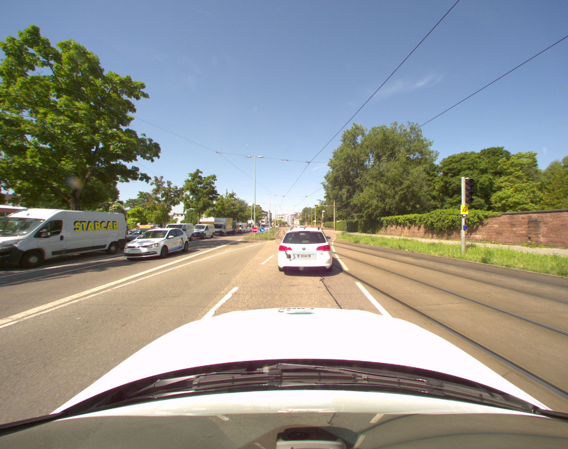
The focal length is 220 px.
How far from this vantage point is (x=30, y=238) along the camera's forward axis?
9.46 metres

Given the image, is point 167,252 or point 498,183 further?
point 498,183

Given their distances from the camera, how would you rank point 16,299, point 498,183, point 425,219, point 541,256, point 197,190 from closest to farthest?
1. point 16,299
2. point 541,256
3. point 425,219
4. point 197,190
5. point 498,183

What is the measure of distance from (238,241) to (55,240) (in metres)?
12.7

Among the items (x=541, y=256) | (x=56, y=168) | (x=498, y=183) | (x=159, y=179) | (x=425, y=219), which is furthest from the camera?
(x=498, y=183)

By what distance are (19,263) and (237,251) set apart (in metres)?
8.60

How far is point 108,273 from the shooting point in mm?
7477

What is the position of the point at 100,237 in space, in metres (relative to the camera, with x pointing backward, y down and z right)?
(-12.73, 0.69, -10.09)

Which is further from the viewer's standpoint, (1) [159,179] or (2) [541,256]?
(1) [159,179]

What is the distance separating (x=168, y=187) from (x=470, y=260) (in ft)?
88.4

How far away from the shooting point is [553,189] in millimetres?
43896

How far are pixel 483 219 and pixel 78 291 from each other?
70.9 feet

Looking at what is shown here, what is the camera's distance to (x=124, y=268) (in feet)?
27.3

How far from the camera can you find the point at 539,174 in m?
52.7

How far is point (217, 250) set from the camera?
13.7m

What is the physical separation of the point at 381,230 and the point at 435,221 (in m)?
11.4

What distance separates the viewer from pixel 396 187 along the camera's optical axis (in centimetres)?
3069

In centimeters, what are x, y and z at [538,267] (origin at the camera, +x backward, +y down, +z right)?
(-637, 126, 765)

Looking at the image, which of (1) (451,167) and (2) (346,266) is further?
(1) (451,167)

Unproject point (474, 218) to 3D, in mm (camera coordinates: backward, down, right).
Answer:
(-15965, -453, 14202)

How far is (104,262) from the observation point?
1042 cm

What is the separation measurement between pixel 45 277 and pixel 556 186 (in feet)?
242

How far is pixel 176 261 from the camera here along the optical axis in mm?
9623
